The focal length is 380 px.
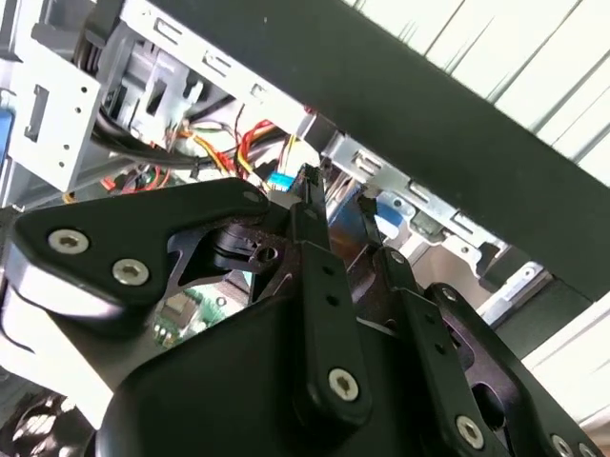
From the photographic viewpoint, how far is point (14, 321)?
0.070m

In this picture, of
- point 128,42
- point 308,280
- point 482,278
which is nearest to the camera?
point 308,280

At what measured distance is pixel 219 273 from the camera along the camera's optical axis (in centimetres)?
10.7

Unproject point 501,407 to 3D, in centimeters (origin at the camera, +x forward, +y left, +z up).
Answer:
(9.1, -4.9, -4.4)

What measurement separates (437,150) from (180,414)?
0.392 ft

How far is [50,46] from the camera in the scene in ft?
0.554

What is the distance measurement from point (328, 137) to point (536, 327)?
11.6 centimetres

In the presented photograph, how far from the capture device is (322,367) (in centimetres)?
6.5

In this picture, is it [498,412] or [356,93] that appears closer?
[498,412]

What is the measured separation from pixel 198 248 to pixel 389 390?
6.2 cm

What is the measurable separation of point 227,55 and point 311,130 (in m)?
0.042

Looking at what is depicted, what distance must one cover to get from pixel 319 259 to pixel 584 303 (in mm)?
120

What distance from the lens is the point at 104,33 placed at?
14.9cm

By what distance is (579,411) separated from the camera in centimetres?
36.7

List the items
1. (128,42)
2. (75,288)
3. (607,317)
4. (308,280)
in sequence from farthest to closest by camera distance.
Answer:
(607,317), (128,42), (308,280), (75,288)

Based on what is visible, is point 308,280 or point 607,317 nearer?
point 308,280

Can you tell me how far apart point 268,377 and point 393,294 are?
0.048 metres

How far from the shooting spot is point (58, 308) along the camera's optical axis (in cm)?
6.6

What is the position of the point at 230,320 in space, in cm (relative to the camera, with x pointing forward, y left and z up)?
(7.5, 1.5, -1.9)

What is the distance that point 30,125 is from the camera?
7.05 inches

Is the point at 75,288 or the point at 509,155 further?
the point at 509,155

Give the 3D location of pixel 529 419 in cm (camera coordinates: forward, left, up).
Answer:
(8.3, -5.0, -4.3)

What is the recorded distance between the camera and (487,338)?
10.7 centimetres
